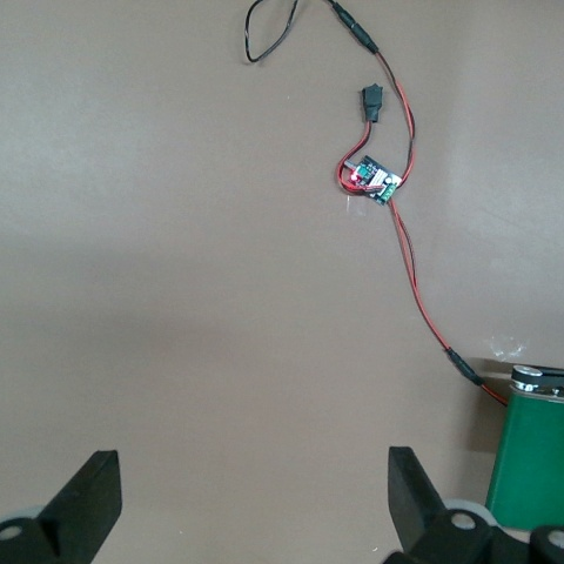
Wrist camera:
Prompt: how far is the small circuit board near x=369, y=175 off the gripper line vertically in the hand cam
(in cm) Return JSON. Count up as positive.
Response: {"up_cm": 15.6}

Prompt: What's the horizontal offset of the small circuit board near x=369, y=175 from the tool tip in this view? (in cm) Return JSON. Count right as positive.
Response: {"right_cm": 10.3}

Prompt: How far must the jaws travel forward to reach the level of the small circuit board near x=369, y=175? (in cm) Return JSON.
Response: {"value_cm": 36.0}

